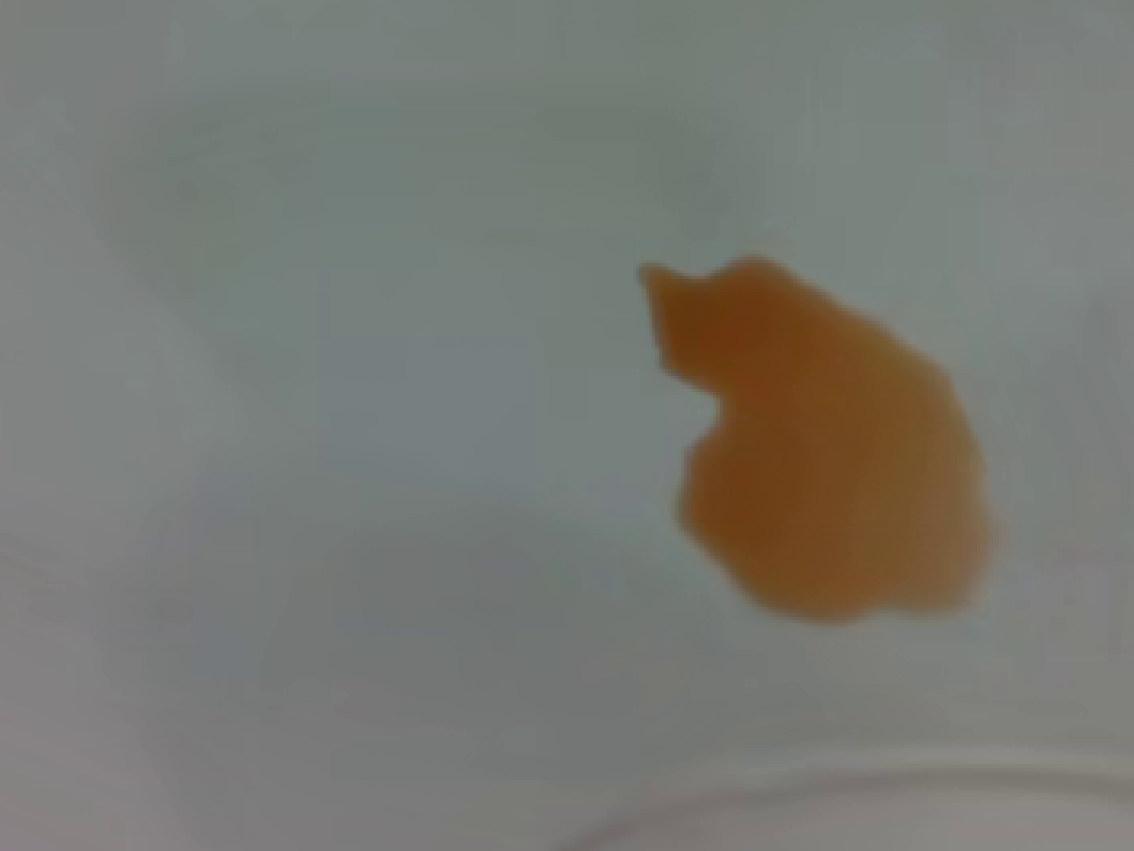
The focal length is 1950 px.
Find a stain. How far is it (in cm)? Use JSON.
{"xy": [833, 480], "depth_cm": 30.0}
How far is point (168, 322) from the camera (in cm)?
30.9
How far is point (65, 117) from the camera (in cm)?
33.3
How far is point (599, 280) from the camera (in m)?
0.320
